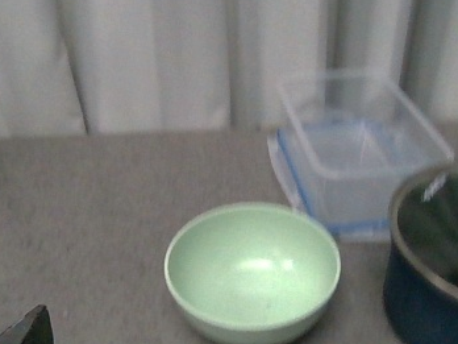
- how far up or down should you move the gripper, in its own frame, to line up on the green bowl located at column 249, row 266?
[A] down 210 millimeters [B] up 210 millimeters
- A
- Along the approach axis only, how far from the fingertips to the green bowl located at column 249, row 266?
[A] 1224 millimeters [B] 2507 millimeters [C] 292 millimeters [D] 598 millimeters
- C
